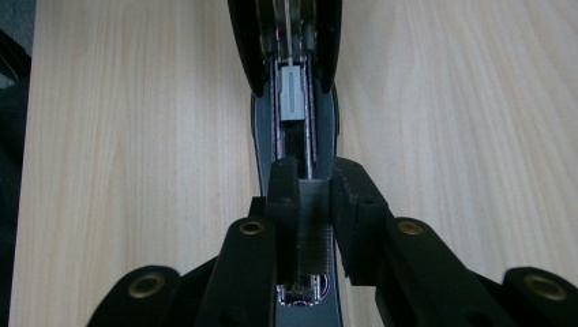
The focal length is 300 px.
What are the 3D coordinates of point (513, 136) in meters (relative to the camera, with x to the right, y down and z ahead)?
(0.138, -0.016, 0.180)

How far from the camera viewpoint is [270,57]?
0.152 m

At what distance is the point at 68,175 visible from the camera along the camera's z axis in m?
0.195

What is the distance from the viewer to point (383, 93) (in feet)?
0.624

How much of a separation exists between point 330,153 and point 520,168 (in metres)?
0.115

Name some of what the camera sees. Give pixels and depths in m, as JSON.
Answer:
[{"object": "grey pusher", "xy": [293, 96], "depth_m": 0.149}, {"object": "open magazine channel", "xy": [296, 145], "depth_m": 0.154}]

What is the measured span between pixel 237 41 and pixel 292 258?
0.099m

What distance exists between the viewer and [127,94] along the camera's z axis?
20.2cm

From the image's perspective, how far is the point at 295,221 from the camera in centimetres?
7.4

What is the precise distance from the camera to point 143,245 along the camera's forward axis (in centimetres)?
18.4

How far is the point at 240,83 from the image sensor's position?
19.8 centimetres

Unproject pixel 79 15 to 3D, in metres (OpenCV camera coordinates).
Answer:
(-0.153, -0.108, 0.215)

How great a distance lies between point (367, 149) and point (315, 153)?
0.144 ft

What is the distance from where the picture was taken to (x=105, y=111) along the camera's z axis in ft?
0.660

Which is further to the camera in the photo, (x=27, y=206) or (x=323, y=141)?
(x=27, y=206)

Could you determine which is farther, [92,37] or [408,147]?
[92,37]

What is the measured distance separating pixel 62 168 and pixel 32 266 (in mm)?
64

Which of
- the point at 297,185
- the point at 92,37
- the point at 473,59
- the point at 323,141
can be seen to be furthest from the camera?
the point at 92,37
